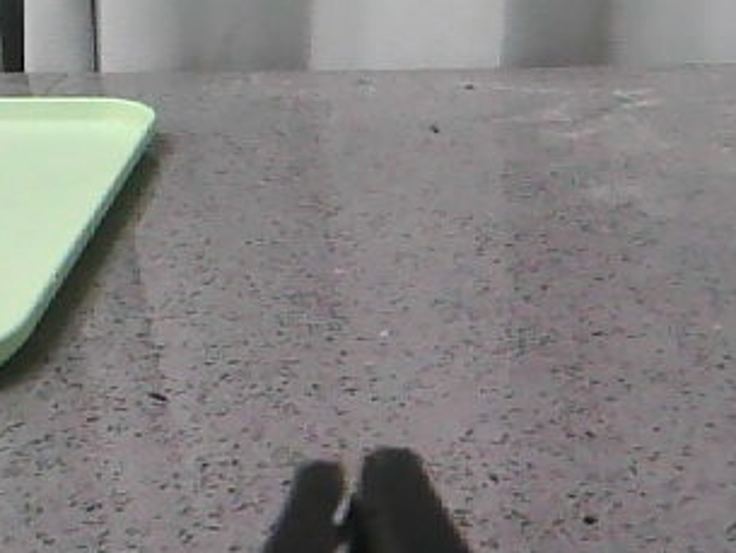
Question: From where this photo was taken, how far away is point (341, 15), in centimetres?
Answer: ~67.2 centimetres.

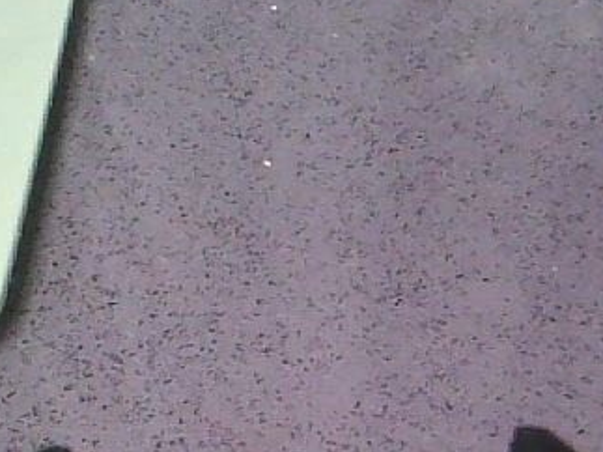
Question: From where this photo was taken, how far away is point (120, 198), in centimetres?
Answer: ~38.1 centimetres.

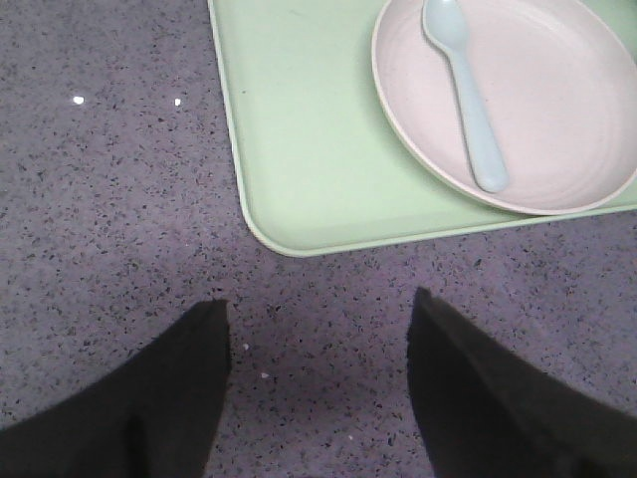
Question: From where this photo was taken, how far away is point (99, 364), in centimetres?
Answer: ~24.3 centimetres.

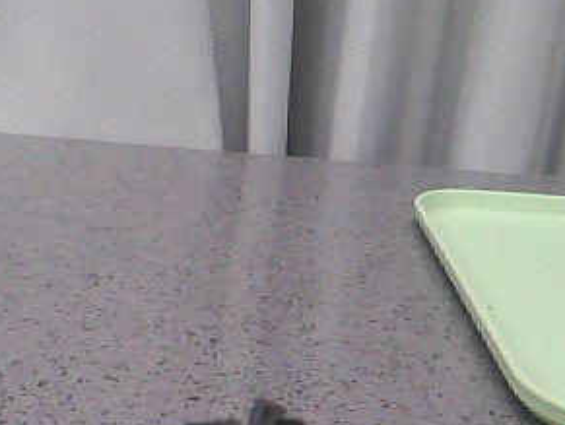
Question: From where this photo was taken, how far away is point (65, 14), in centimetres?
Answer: ~62.6 centimetres.

